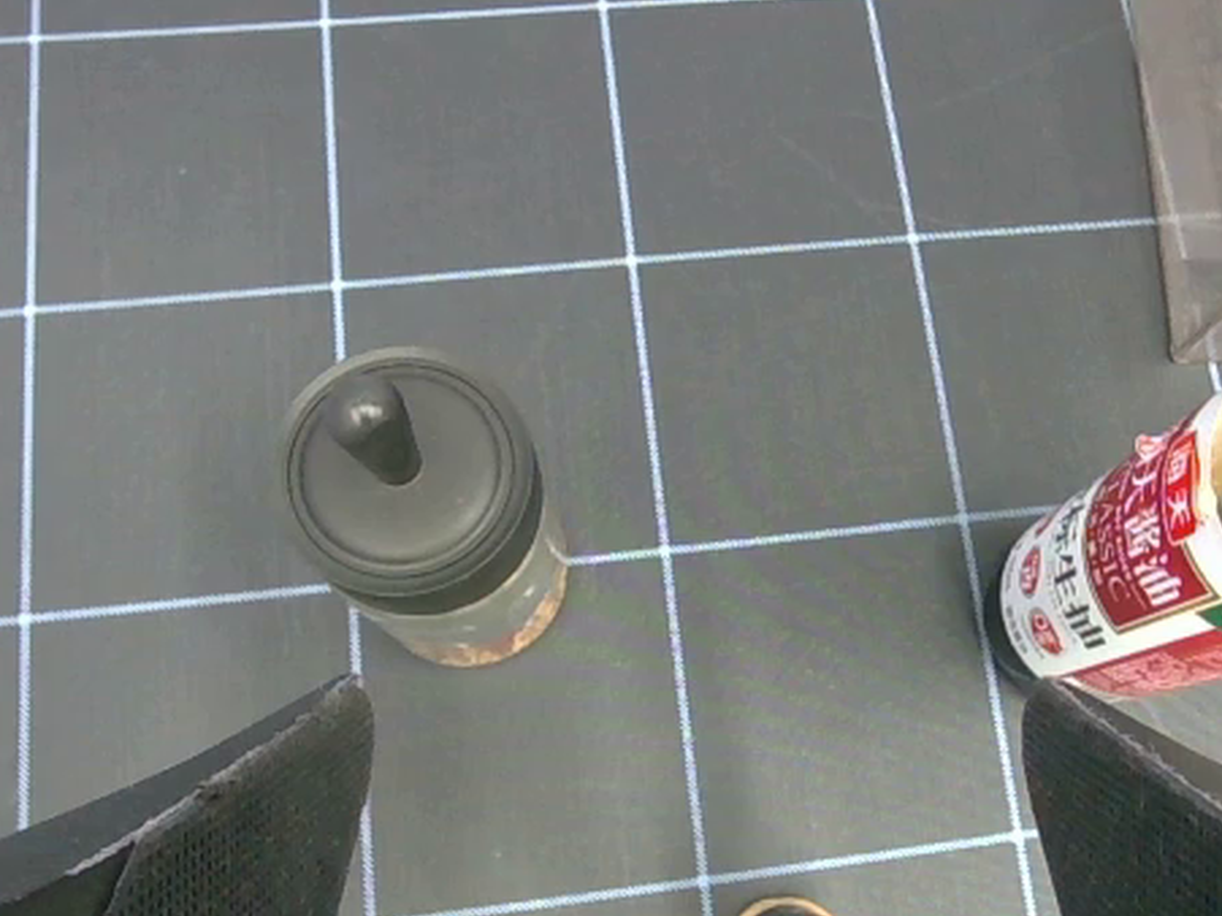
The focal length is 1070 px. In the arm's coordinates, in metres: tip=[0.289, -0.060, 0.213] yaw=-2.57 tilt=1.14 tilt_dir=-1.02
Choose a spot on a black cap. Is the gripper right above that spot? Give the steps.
Black cap: pixel (413, 489)
Spot straight below the gripper: (665, 796)
Gap right in the picture ≈ -0.060 m
Gap up in the picture ≈ 0.061 m
Picture right, in the arm's axes = (cos(yaw), sin(yaw)) = (cos(-2.57), sin(-2.57)) = (-0.841, -0.541)
Picture up, in the arm's axes = (-sin(yaw), cos(yaw)) = (0.541, -0.841)
Move = gap right × picture right + gap up × picture up = -0.060 × (-0.841, -0.541) + 0.061 × (0.541, -0.841) = (0.083, -0.019) m
Goal = tip + move = (0.289, -0.060) + (0.083, -0.019) = (0.372, -0.079) m
Distance to move = √(0.083² + (-0.019)²) = 0.085 m
Lined up (within 0.02 m)? 0.085 ≥ 0.02, so no
